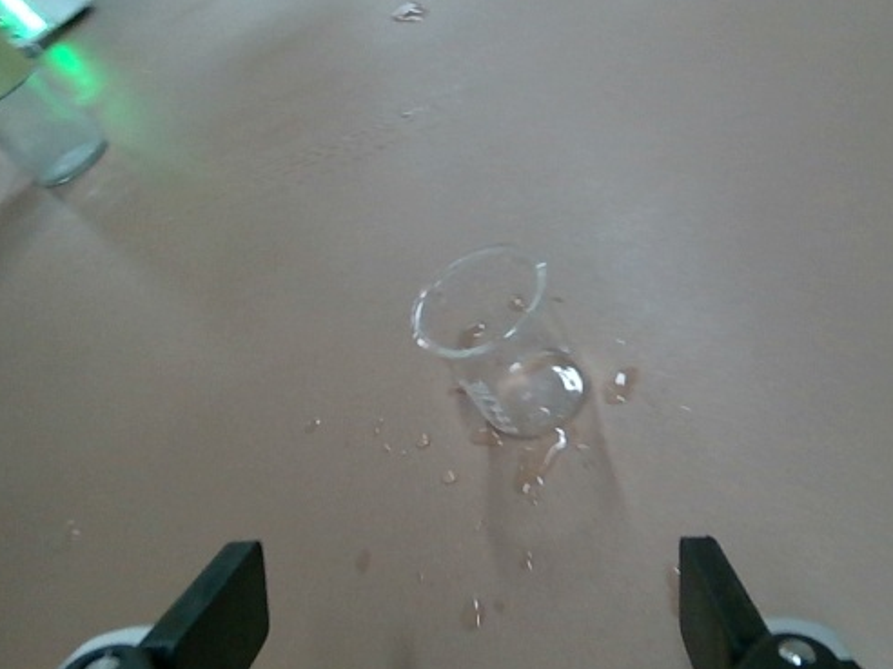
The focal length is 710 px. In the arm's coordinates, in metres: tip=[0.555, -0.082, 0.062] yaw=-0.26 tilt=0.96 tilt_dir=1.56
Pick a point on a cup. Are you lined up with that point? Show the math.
Cup: pixel (543, 383)
Going straight down, the gripper lands at: (571, 651)
Gap right in the image ≈ 0.000 m
Gap up in the image ≈ 0.092 m
Image right, in the arm's axes = (cos(yaw), sin(yaw)) = (cos(-0.26), sin(-0.26)) = (0.966, -0.257)
Image up, in the arm's axes = (-sin(yaw), cos(yaw)) = (0.257, 0.966)
Move = gap right × image right + gap up × image up = 0.000 × (0.966, -0.257) + 0.092 × (0.257, 0.966) = (0.024, 0.089) m
Goal = tip + move = (0.555, -0.082) + (0.024, 0.089) = (0.579, 0.007) m
Distance to move = √(0.024² + 0.089²) = 0.092 m
Lined up (within 0.02 m)? 0.092 ≥ 0.02, so no
